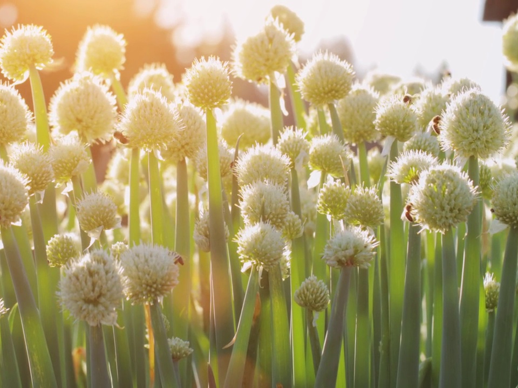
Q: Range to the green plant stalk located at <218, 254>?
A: 551 mm
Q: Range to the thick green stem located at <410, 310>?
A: 567 mm
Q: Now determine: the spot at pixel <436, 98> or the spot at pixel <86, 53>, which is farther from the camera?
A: the spot at pixel <86, 53>
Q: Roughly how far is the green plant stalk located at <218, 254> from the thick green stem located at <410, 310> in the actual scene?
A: 142 mm
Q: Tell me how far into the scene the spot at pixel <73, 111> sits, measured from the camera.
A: 664 mm
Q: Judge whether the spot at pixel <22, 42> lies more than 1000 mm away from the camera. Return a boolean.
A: false
